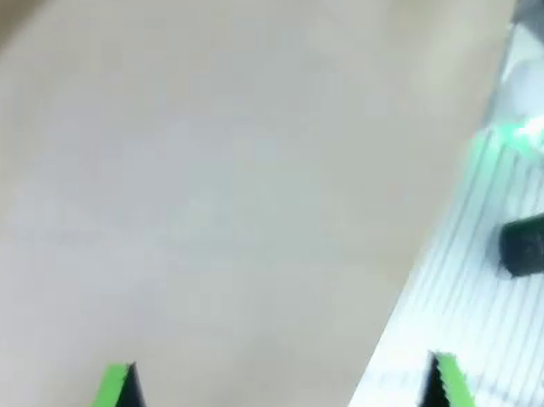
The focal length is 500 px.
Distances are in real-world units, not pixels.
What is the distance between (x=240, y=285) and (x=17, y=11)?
0.917 ft

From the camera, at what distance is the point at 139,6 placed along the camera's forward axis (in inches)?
14.84

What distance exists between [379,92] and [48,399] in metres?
0.370

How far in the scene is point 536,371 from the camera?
0.632m

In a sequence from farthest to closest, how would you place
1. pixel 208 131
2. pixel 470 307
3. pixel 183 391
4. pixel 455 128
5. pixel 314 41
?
pixel 470 307 > pixel 455 128 > pixel 314 41 > pixel 208 131 > pixel 183 391

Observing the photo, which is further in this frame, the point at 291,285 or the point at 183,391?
the point at 291,285

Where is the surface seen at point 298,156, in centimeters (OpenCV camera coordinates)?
(2.1, -3.8, 40.0)

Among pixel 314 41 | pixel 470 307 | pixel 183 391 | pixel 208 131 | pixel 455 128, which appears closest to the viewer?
pixel 183 391

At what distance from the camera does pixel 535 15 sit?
1.943 m

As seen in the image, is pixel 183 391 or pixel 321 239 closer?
pixel 183 391

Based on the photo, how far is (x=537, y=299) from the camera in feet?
2.148

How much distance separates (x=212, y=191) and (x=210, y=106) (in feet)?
0.223

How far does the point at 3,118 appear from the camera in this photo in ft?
1.065

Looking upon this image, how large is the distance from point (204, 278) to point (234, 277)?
0.075ft

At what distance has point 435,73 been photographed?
471 mm

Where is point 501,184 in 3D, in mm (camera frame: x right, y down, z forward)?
(328, -30, 662)

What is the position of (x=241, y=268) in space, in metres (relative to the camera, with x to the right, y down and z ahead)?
(-0.022, 0.048, 0.366)

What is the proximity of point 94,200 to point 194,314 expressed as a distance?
4.29 inches

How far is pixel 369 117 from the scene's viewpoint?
431mm

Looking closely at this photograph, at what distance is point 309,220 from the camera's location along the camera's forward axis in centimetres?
39.2

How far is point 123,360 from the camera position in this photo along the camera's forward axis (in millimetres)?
324

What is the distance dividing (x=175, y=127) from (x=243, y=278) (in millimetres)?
124
